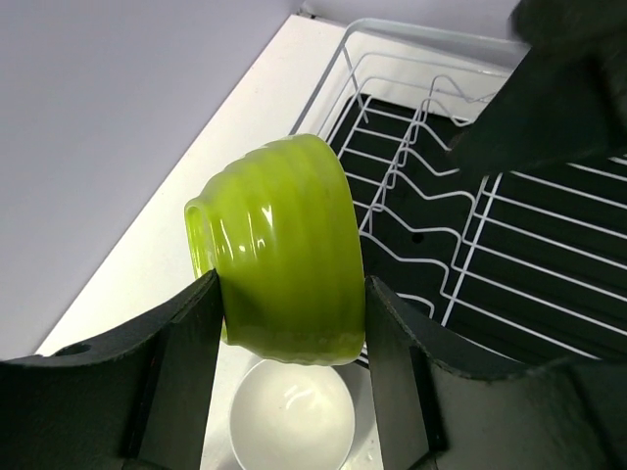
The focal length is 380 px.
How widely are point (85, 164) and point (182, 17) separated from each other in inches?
8.44

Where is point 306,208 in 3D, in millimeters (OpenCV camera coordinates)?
(-2, -10, 134)

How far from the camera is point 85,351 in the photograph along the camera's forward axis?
7.3 centimetres

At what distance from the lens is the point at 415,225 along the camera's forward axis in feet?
1.293

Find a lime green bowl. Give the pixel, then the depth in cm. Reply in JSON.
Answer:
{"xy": [279, 250], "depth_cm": 13.3}

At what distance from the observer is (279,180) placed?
0.137 m

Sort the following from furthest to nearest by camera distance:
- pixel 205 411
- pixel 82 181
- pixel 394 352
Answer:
pixel 82 181, pixel 205 411, pixel 394 352

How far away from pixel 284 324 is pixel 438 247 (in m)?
0.279

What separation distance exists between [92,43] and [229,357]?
0.366 m

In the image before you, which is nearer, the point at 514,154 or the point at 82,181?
the point at 514,154

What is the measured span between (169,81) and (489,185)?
406 millimetres

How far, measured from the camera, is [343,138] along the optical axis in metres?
0.457

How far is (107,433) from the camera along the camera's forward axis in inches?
2.51

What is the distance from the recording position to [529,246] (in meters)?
0.363

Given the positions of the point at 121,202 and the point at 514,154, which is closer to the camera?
the point at 514,154

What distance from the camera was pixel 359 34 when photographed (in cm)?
58.0

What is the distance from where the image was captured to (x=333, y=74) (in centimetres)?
55.8

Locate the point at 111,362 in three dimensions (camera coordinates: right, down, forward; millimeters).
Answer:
(-34, 21, 64)
